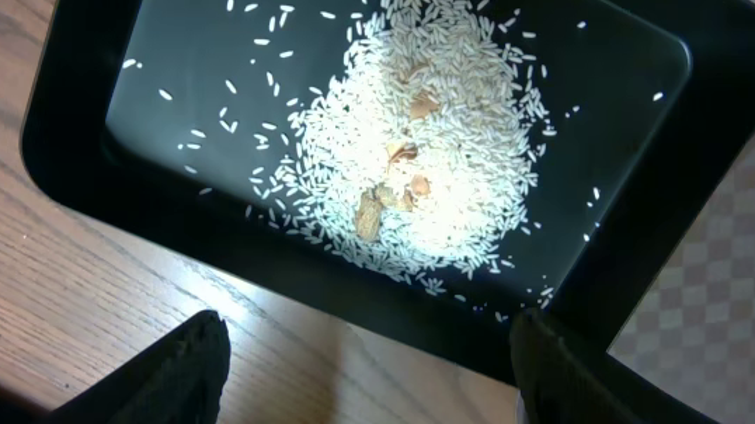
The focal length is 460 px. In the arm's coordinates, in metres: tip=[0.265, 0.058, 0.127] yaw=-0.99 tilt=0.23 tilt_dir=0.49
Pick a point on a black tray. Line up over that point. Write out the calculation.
Black tray: pixel (56, 117)
Going straight down, the gripper lands at: (358, 178)
Offset right in the image ≈ -0.132 m
Offset up in the image ≈ 0.032 m
Image right, in the arm's axes = (cos(yaw), sin(yaw)) = (cos(-0.99), sin(-0.99)) = (0.549, -0.836)
Image up, in the arm's axes = (-sin(yaw), cos(yaw)) = (0.836, 0.549)
Move = offset right × image right + offset up × image up = -0.132 × (0.549, -0.836) + 0.032 × (0.836, 0.549) = (-0.046, 0.128) m
Target = tip + move = (0.265, 0.058) + (-0.046, 0.128) = (0.219, 0.186) m
Distance to move = √((-0.046)² + 0.128²) = 0.136 m
Lined up to begin with (within 0.02 m)? 0.136 ≥ 0.02, so no
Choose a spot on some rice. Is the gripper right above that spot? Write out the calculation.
Rice: pixel (434, 157)
Going straight down, the gripper lands at: (358, 178)
Offset right in the image ≈ 0.037 m
Offset up in the image ≈ 0.011 m
Image right, in the arm's axes = (cos(yaw), sin(yaw)) = (cos(-0.99), sin(-0.99)) = (0.549, -0.836)
Image up, in the arm's axes = (-sin(yaw), cos(yaw)) = (0.836, 0.549)
Move = offset right × image right + offset up × image up = 0.037 × (0.549, -0.836) + 0.011 × (0.836, 0.549) = (0.030, -0.025) m
Target = tip + move = (0.265, 0.058) + (0.030, -0.025) = (0.295, 0.033) m
Distance to move = √(0.030² + (-0.025)²) = 0.039 m
Lined up (within 0.02 m)? 0.039 ≥ 0.02, so no
